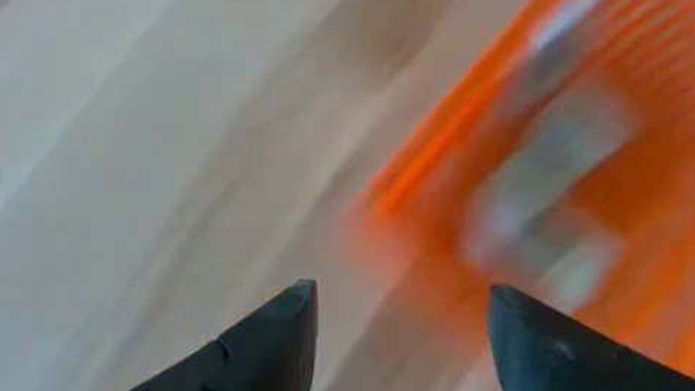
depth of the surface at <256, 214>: 184 millimeters
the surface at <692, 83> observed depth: 194 millimeters
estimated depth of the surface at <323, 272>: 184 millimeters
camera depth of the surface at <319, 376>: 178 millimeters
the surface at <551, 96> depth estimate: 192 millimeters
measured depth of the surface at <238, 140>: 187 millimeters
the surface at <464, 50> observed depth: 200 millimeters
